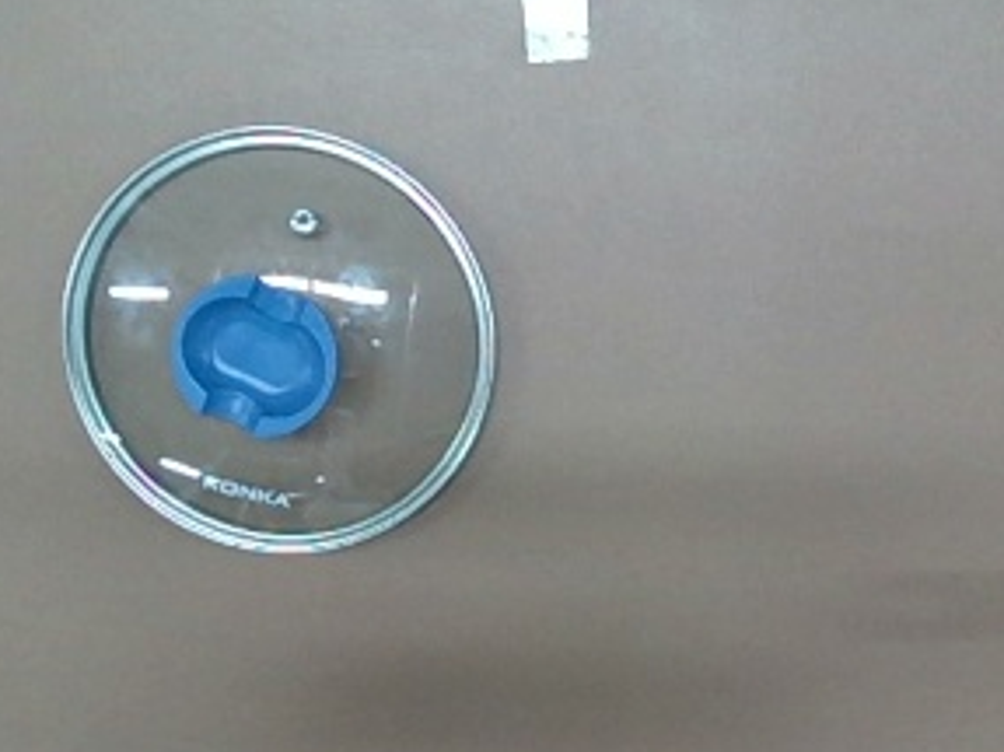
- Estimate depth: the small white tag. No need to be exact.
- 52cm
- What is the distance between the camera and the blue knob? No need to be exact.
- 50cm
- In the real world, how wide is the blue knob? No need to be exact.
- 6cm
